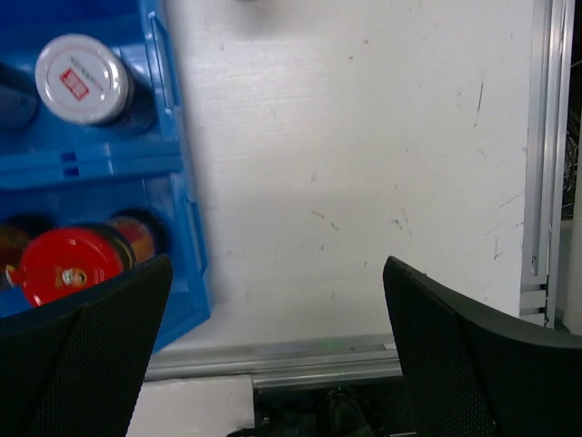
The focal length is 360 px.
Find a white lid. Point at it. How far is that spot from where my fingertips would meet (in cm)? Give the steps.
Where the fingertips would meet: pixel (276, 263), depth ≈ 14.9 cm
White lid: pixel (84, 78), depth ≈ 25.3 cm
Ahead = object depth - fingertip depth = 25.3 - 14.9 = 10.4 cm
Right of the fingertips ≈ -14.2 cm
Down from the fingertips ≈ -12.1 cm
Total distance = sqrt(ahead^2 + right^2 + down^2) = sqrt(10.4^2 + (-14.2)^2 + (-12.1)^2) = 21.4 cm
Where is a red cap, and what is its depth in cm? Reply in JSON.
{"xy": [68, 264], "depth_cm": 23.3}
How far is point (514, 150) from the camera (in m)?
0.38
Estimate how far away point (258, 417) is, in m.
0.41
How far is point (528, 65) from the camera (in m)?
0.37
